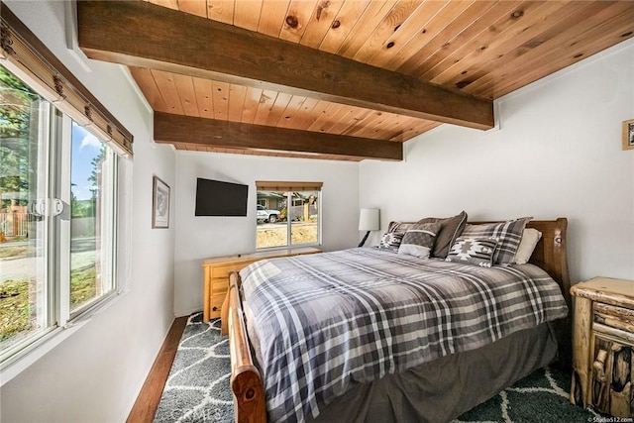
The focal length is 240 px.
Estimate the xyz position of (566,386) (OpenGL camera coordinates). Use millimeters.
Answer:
(1738, -1223, -1664)

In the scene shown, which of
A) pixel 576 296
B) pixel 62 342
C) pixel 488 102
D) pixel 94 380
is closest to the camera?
pixel 62 342

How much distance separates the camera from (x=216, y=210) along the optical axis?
136 inches

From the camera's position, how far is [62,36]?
0.99 meters

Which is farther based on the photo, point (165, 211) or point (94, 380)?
point (165, 211)

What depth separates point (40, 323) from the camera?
91 cm

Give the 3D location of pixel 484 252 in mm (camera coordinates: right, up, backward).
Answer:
(1370, -331, -1946)

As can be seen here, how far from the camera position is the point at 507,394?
1611 mm

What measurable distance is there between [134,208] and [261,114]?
55.8 inches

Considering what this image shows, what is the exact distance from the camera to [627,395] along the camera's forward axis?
133cm

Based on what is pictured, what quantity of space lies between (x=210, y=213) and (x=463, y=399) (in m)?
3.29

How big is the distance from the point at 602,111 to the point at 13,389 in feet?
11.1

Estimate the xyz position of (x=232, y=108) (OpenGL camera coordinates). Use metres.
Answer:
(-0.81, 0.99, -2.29)

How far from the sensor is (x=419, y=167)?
10.8 feet

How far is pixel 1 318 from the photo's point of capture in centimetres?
72

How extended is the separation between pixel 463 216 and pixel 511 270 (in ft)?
2.50

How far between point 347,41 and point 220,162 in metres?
2.67

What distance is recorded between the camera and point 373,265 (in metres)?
2.03

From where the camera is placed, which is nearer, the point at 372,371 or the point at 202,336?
the point at 372,371

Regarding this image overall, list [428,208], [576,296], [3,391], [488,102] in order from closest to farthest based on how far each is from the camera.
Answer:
1. [3,391]
2. [576,296]
3. [488,102]
4. [428,208]

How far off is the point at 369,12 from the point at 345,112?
3.93 ft

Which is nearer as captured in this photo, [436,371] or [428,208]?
[436,371]

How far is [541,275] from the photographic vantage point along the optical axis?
1.79 metres
